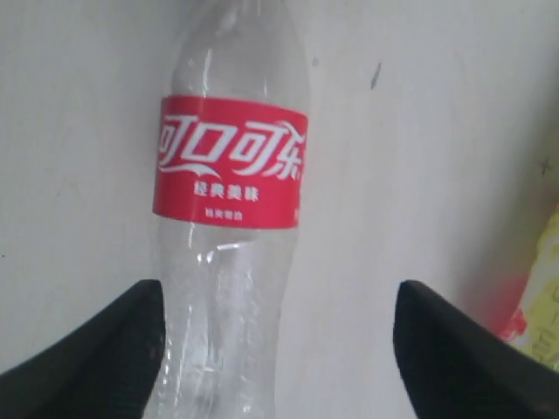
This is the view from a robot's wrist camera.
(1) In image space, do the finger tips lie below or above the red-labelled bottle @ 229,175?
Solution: In the frame, the finger tips are below the red-labelled bottle @ 229,175.
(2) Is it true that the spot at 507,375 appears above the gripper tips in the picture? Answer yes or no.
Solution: No.
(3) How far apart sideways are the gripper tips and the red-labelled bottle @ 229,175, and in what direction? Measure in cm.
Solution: Should be 1.8cm left.
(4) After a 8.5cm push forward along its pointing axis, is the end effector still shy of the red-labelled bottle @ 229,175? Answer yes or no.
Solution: no
